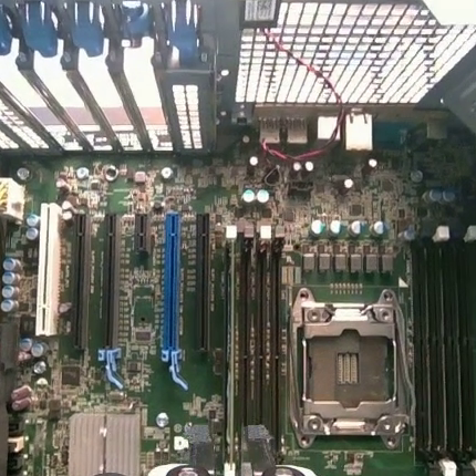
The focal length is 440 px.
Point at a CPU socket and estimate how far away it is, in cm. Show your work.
Position in the image: (349, 381)
Edges: (349, 435), (351, 303)
Apparent span = √((351 - 349)² + (435 - 303)²) = 132 px
True span ≈ 8.5 cm
Distance from the camera = focal length · true span / apparent span = 440 · 8.5 / 132 = 28.3 cm
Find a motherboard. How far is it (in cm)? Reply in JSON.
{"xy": [197, 299], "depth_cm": 28.8}
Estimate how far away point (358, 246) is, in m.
0.29
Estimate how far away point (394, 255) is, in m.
0.29
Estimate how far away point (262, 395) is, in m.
0.28
